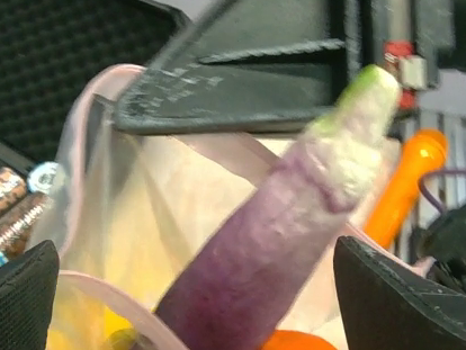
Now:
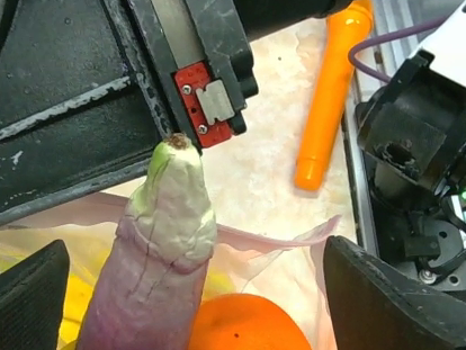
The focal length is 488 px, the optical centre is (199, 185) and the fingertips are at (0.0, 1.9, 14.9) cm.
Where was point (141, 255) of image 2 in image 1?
[301, 180]
